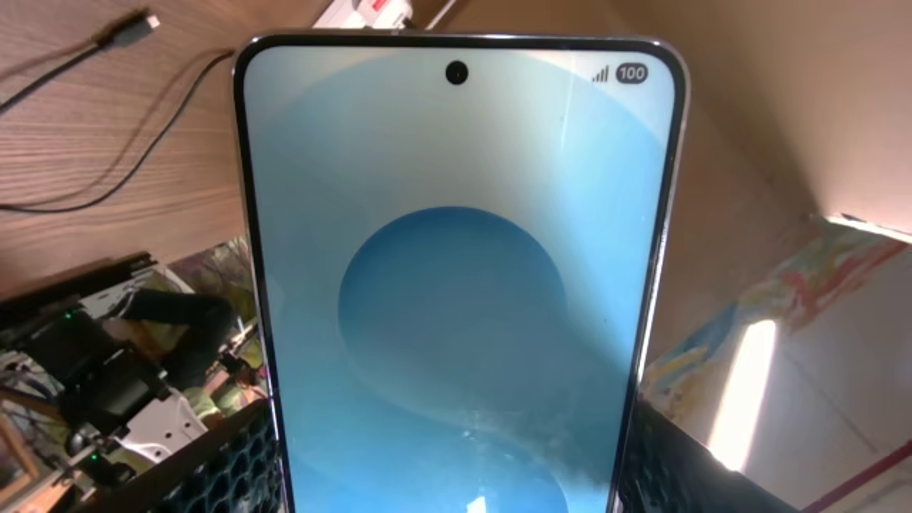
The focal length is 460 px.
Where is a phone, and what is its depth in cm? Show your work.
Pixel: (458, 157)
Edge pixels: (255, 272), (657, 272)
Span in pixels = 657 − 255 = 402 px
True span ≈ 6.9 cm
Distance = focal length × true span / span in pixels = 460 × 6.9 / 402 = 7.9 cm
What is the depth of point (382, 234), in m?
0.078
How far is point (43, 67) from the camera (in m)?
0.274
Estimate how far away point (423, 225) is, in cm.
7.7
